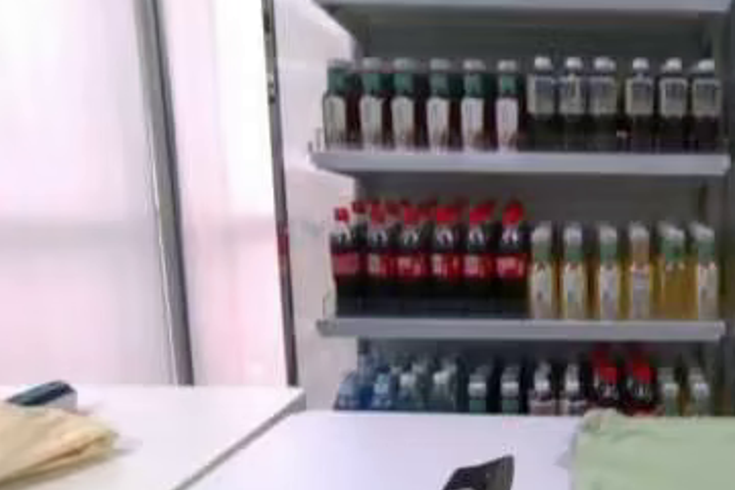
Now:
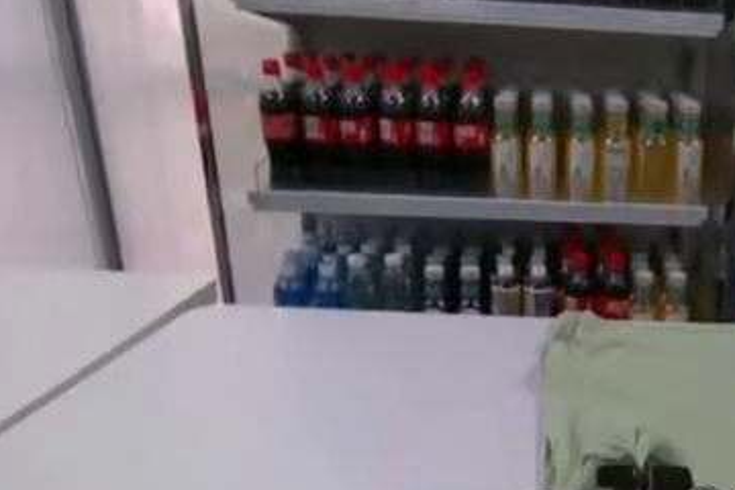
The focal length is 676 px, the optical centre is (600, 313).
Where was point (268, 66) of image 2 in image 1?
[339, 213]
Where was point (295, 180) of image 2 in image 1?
[357, 309]
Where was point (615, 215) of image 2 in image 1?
[641, 332]
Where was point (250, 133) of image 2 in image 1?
[320, 270]
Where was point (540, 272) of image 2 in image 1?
[573, 386]
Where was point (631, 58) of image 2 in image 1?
[652, 195]
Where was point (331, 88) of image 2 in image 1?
[391, 230]
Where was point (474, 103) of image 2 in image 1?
[514, 238]
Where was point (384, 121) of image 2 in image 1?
[436, 257]
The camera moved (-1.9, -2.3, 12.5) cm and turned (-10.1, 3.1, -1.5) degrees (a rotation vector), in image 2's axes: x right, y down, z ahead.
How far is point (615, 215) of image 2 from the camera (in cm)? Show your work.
Same point in image 1: (641, 332)
Lens distortion: small
Without the rotation = (641, 332) rotated by (10.1, -3.1, 1.5) degrees = (606, 213)
Shift in x = 606 - 615 = -9 px, too small to triangulate
Depth by eye ~ 134.8 cm
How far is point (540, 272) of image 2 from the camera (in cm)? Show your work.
Same point in image 1: (573, 386)
Lens distortion: small
Without the rotation = (573, 386) rotated by (10.1, -3.1, 1.5) degrees = (536, 265)
Shift in y = 265 - 272 = -7 px, too small to triangulate
Depth by eye ~ 141.2 cm
